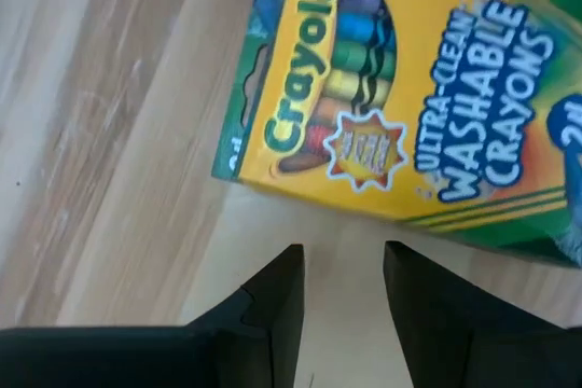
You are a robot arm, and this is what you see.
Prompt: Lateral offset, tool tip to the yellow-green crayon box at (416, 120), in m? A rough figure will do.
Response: right by 0.02 m

